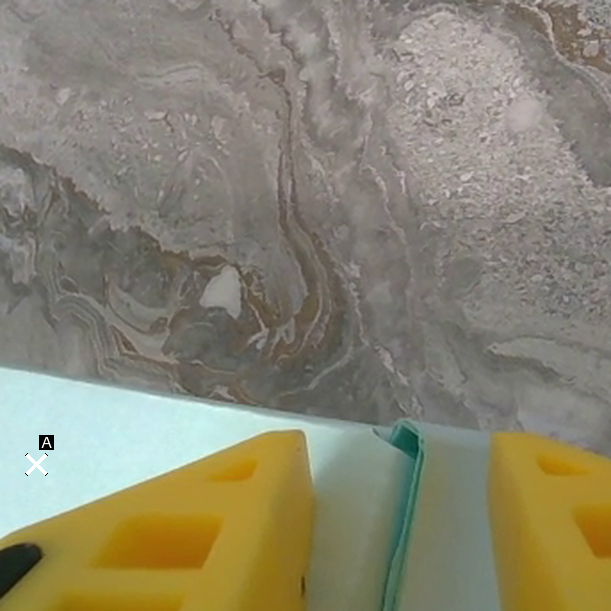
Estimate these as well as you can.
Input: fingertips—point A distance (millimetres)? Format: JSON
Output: {"answer_mm": 77}
